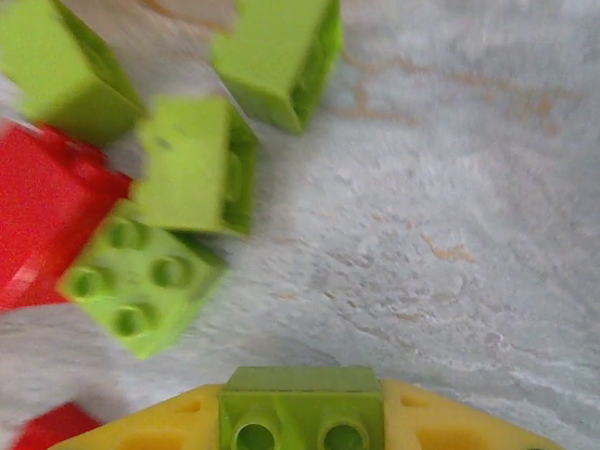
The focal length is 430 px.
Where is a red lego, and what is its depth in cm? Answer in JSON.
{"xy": [29, 196], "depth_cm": 10.5}
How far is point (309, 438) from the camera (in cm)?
7.7
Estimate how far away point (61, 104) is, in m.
0.108
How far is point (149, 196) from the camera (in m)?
0.101
